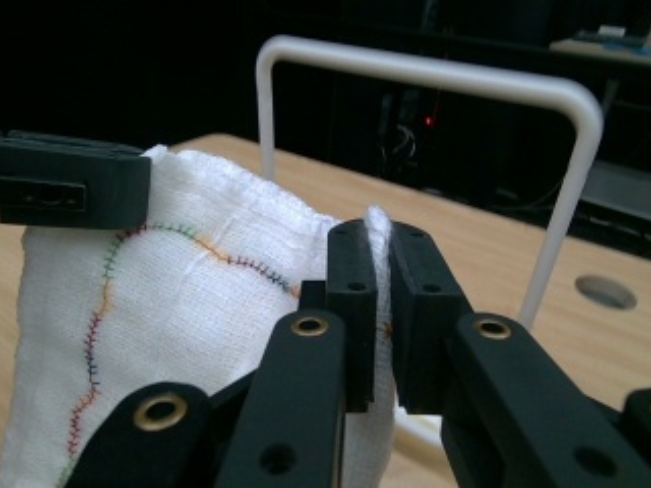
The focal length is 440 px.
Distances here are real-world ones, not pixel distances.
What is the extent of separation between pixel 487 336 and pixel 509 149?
1.603 m

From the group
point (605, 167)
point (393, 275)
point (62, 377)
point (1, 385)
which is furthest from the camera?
point (605, 167)

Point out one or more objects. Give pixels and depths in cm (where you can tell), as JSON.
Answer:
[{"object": "cloth", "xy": [184, 306], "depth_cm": 12.8}, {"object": "rack", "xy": [570, 186]}]

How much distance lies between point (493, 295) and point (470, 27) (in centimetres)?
173.8

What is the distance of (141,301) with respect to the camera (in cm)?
13.2

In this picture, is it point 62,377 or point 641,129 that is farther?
point 641,129

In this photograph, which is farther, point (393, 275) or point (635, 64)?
point (635, 64)

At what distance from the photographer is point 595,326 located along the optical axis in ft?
1.114

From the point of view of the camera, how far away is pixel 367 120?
1.580 meters

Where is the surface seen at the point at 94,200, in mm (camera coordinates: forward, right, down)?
(130, -67, -13)

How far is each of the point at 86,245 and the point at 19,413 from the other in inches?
2.28

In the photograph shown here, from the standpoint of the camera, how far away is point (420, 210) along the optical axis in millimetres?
497

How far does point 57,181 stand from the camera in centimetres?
12.6

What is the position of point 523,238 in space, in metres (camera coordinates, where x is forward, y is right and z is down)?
(0.455, 0.208, -0.005)

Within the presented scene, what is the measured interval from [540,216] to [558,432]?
2053 millimetres

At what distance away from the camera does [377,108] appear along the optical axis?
1.564 metres

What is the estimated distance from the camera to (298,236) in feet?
0.413

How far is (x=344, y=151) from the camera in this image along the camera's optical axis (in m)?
1.631
